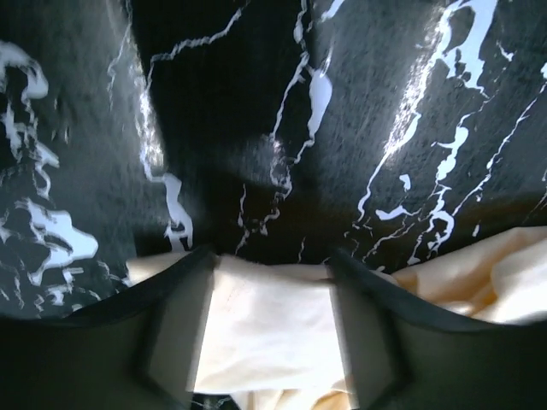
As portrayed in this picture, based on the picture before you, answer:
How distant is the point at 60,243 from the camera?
156 millimetres

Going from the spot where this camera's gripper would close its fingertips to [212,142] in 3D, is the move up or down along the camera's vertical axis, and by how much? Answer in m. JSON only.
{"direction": "up", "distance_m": 0.045}

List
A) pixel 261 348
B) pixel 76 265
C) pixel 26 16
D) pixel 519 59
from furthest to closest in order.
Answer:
pixel 261 348
pixel 76 265
pixel 519 59
pixel 26 16

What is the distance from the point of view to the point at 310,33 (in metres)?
0.110

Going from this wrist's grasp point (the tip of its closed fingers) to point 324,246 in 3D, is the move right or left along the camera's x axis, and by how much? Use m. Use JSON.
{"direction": "right", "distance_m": 0.029}

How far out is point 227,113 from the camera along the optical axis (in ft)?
0.410

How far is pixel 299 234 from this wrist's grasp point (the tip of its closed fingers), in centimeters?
3.0

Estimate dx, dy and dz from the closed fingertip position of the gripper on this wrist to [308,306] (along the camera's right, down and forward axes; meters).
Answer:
(0.019, 0.029, 0.016)

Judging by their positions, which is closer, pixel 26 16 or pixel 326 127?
pixel 26 16

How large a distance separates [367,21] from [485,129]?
3.03 inches

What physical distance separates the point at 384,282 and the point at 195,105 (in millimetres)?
89

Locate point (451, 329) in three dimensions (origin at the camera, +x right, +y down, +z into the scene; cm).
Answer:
(3.2, 2.2, 6.0)

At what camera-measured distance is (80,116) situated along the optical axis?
11.8 centimetres

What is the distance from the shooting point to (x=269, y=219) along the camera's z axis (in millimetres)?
165

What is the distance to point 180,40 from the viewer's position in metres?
0.106

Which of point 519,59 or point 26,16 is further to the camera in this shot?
point 519,59

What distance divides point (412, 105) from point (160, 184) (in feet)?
0.358

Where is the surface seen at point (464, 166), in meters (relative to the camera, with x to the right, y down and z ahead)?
(0.091, -0.020, 0.159)

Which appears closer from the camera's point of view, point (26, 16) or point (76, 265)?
point (26, 16)

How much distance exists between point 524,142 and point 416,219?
0.197 feet

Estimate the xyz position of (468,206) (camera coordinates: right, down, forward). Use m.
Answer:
(0.105, -0.001, 0.179)

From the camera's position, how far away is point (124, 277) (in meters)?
0.179

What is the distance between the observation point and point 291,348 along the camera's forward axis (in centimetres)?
19.3

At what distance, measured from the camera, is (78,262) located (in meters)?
0.166

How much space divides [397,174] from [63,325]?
0.144 metres

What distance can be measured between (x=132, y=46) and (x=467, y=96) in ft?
0.416

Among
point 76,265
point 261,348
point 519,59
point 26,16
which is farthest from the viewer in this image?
point 261,348
